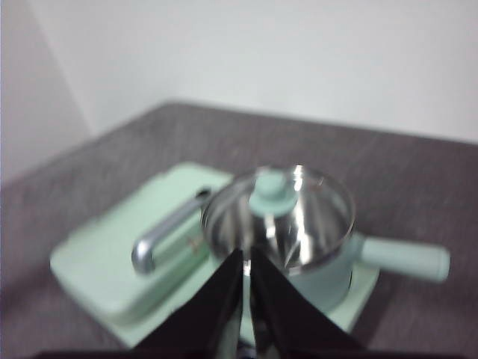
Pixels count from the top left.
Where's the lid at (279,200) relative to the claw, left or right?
Going by the photo, right.

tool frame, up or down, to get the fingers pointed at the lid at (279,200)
To aim directly at the lid at (279,200), the end effector must shift, in its own frame, down.

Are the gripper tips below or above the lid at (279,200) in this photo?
In the photo, the gripper tips are below the lid at (279,200).

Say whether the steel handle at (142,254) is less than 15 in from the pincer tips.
Yes

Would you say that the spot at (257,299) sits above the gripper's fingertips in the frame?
No.

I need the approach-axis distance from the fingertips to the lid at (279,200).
Something like 7.9 in.

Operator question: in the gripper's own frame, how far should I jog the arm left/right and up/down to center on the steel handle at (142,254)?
Move 4.4 in to the left and 5.4 in down.

